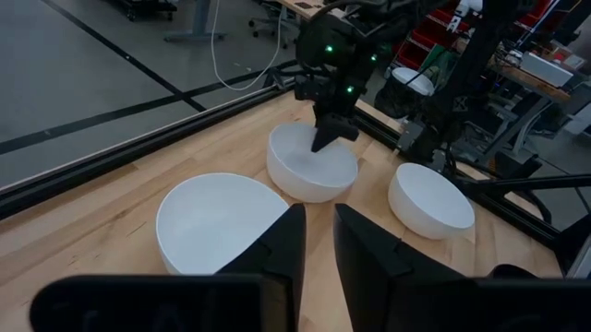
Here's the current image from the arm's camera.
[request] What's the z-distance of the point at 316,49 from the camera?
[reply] Depth: 420 mm.
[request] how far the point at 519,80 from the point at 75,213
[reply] Somewhere around 2700 mm.
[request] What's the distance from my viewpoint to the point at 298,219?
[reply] It's roughly 90 mm from the lens.
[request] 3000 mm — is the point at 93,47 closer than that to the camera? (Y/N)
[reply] Y
